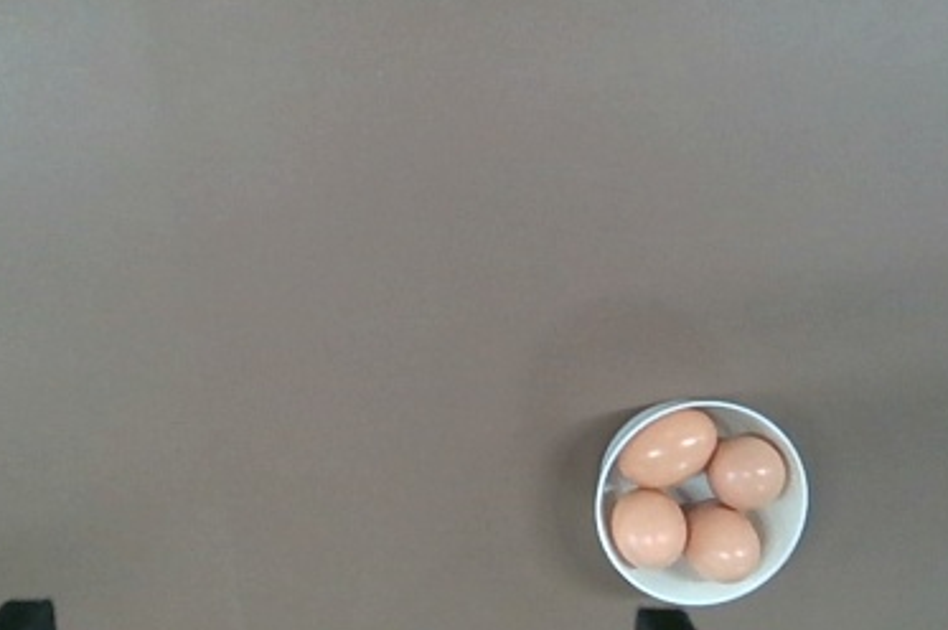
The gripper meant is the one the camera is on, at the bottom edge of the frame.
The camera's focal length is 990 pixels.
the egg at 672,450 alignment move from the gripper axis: Right 15.4 cm, down 8.4 cm.
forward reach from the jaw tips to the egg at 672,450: 37.1 cm.
